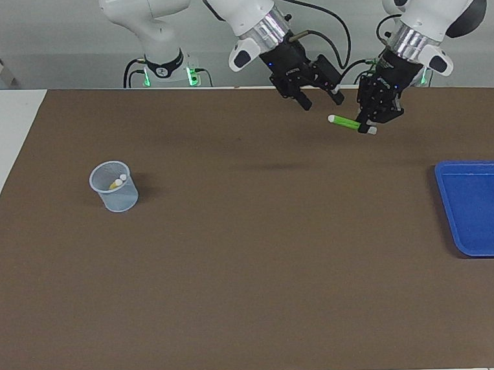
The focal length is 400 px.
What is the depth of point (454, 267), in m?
0.910
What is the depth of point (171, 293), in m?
0.871
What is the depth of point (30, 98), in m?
1.199
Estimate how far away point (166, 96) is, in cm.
121.3
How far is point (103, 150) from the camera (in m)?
1.088
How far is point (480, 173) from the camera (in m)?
1.053
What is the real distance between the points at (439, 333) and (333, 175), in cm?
44.1
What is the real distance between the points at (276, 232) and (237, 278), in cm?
14.2
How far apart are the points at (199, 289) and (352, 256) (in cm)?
35.6
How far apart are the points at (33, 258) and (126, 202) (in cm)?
23.0
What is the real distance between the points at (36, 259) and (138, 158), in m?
0.336
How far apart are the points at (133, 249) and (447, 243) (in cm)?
73.8
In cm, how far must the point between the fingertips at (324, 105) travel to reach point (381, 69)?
13.1
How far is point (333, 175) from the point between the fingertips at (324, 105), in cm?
29.7
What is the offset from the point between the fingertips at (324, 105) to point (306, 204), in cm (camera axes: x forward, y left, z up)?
20.1, 2.7, -22.0
